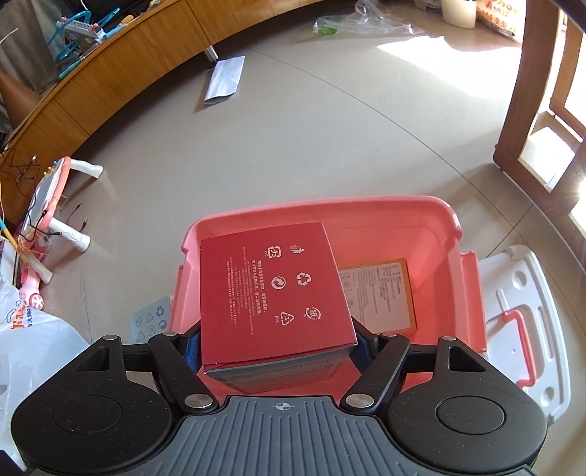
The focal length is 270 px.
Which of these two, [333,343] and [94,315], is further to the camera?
[94,315]

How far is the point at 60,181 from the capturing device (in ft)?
1.885

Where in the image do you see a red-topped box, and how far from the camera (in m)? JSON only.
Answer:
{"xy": [271, 289], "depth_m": 0.107}

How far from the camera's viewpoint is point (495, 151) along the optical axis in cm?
34.5

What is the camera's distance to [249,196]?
0.498m

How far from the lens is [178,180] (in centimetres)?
58.9

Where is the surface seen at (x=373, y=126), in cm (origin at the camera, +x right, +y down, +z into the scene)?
(18.8, -26.0, 48.1)

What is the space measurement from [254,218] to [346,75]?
1.841 ft

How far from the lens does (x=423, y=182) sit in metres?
0.400

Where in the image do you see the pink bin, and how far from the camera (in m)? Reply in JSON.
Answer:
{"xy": [454, 223], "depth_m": 0.203}

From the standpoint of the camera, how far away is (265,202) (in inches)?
18.90

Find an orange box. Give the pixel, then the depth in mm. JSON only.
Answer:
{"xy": [381, 289], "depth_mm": 273}

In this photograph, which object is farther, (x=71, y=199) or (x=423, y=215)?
(x=71, y=199)

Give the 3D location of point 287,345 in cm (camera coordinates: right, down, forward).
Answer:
(0.3, 3.3, 9.6)

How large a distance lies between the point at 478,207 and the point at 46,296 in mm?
1100

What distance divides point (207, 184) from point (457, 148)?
0.511 meters

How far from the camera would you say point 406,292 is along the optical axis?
10.41 inches

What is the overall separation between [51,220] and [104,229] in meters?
0.162

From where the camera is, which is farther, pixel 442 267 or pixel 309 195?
pixel 309 195

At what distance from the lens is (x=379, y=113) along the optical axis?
19.38 inches
